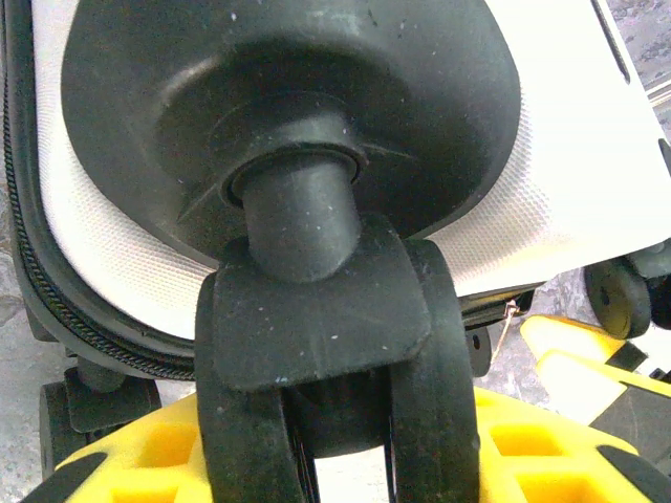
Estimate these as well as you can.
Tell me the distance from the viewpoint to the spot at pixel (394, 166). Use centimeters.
7.1 centimeters
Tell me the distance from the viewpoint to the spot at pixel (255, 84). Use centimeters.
5.2 centimeters
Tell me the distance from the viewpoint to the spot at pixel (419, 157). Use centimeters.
7.1 centimeters
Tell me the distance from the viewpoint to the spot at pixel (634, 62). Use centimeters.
64.3 centimeters
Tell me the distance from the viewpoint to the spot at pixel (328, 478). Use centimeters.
27.6 centimeters
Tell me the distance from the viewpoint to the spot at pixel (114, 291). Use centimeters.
9.8 centimeters
